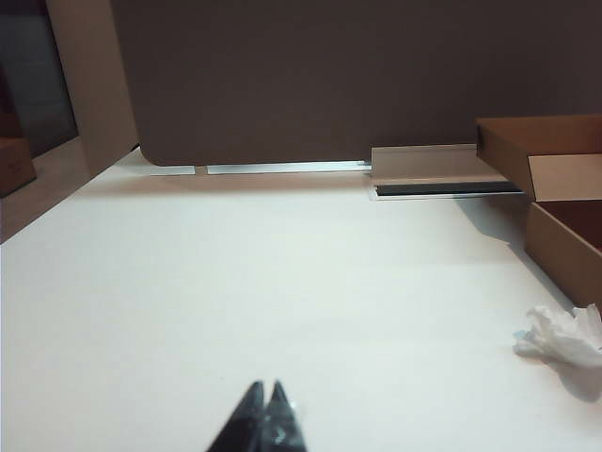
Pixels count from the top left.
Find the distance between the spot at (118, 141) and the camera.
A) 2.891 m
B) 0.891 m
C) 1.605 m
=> C
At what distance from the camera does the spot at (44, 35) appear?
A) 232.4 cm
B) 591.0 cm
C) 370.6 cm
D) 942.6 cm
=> A
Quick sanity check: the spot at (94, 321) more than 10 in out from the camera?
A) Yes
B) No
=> A
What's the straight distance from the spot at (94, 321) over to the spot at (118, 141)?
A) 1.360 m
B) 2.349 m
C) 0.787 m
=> A
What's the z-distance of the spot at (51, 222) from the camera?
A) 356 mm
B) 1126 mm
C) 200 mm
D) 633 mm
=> D
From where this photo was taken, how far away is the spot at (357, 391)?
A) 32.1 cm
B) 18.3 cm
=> A
